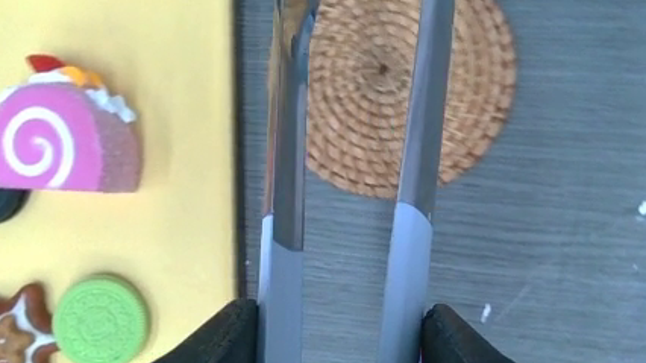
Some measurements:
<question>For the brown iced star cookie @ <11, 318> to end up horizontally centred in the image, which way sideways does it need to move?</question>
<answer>Right.</answer>
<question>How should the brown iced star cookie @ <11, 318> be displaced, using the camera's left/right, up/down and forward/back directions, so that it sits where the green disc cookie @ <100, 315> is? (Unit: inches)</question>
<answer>Right: 1.8 inches / up: 0.1 inches / back: 0.2 inches.</answer>
